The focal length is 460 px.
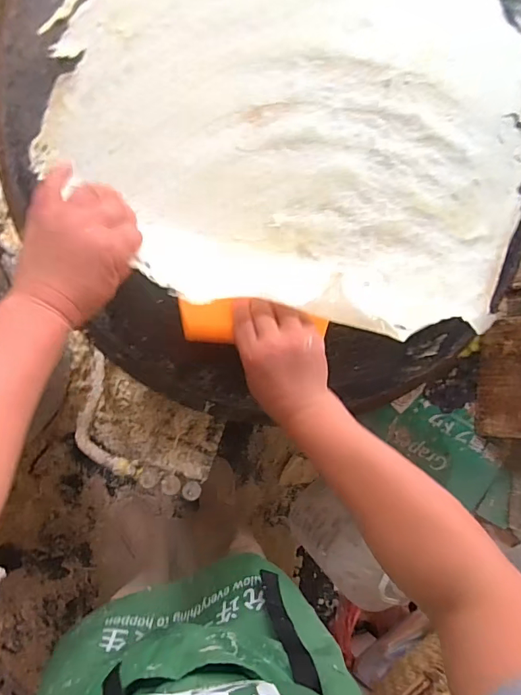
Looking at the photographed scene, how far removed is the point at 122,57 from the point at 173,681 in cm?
65.5

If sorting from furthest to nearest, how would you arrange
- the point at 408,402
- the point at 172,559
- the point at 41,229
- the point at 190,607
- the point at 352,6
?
the point at 172,559, the point at 408,402, the point at 190,607, the point at 352,6, the point at 41,229

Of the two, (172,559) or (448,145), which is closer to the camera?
(448,145)

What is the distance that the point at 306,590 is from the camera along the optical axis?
131.0cm

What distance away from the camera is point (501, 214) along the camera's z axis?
619mm

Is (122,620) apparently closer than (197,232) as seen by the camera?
No

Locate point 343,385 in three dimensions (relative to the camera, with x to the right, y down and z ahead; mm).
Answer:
(100, 58, 580)

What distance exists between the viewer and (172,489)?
587 millimetres

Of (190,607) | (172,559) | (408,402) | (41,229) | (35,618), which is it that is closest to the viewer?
(41,229)

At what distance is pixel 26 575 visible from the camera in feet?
3.84

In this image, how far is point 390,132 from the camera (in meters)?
0.60

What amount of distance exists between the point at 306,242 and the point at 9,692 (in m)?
1.39

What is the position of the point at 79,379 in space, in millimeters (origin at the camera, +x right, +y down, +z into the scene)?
(-483, 105, 1211)

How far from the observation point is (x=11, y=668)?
1.11m

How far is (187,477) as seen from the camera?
24.05 inches

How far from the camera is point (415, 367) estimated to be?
60.1 cm

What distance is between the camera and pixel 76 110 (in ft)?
1.79

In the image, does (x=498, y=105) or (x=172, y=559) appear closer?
(x=498, y=105)

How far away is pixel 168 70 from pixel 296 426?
39.8cm

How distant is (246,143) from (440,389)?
53.9cm

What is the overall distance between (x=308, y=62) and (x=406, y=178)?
16.4 cm

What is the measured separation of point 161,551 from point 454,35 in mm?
1087

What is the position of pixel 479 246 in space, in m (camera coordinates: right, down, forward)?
(0.263, -0.108, 0.617)
